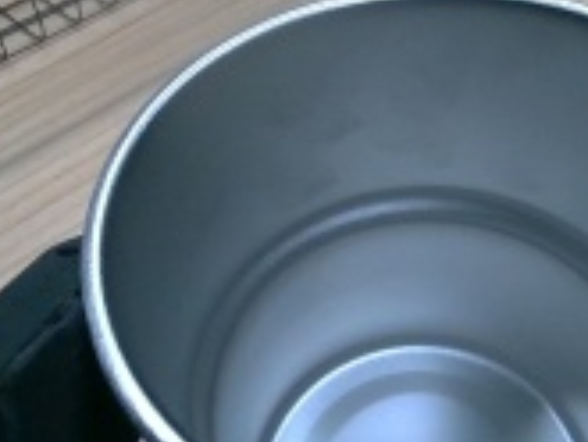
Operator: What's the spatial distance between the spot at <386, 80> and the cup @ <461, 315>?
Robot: 5.1 centimetres
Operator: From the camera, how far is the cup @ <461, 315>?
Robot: 13.2 centimetres
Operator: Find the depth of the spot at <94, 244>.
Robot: 7.2 centimetres
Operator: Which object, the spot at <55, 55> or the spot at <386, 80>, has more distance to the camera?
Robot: the spot at <55, 55>
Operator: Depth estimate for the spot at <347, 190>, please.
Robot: 11.2 centimetres
